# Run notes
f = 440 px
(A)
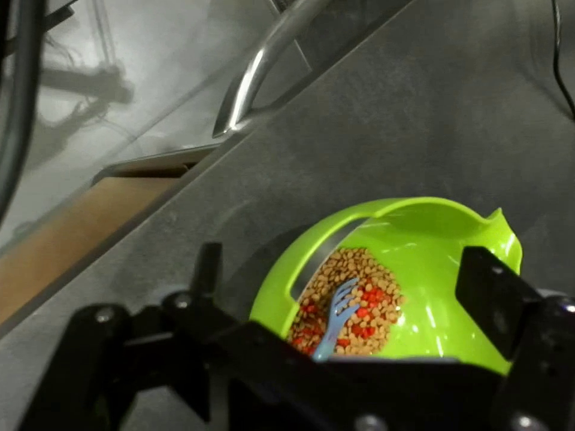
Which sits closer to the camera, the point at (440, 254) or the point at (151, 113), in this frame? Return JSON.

{"result": "point at (440, 254)"}

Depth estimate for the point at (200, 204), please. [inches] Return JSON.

{"result_in": 10.7}

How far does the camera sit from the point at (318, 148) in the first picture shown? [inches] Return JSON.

{"result_in": 12.2}

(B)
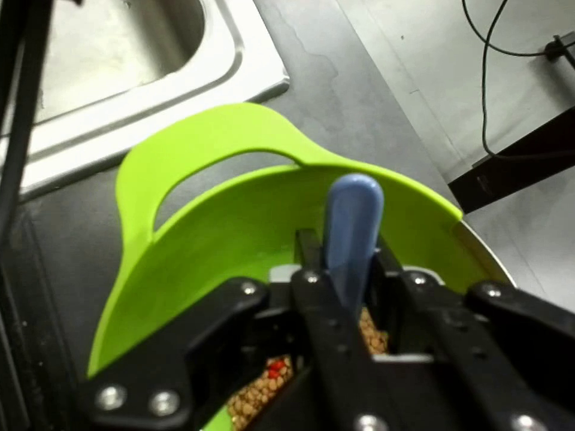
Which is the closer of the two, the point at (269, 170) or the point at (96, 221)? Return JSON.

{"result": "point at (269, 170)"}

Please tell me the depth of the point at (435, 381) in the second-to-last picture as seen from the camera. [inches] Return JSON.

{"result_in": 3.6}

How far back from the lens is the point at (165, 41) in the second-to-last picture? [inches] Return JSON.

{"result_in": 42.1}

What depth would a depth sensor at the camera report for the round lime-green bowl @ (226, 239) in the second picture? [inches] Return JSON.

{"result_in": 8.9}

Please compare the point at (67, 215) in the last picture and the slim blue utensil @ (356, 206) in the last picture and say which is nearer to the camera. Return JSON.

{"result": "slim blue utensil @ (356, 206) in the last picture"}

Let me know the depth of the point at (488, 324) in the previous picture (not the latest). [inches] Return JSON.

{"result_in": 5.7}

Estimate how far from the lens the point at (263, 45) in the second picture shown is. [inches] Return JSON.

{"result_in": 11.9}

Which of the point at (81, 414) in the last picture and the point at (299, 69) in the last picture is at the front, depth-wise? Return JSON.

{"result": "point at (81, 414) in the last picture"}

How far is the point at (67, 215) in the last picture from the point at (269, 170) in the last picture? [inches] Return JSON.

{"result_in": 5.7}

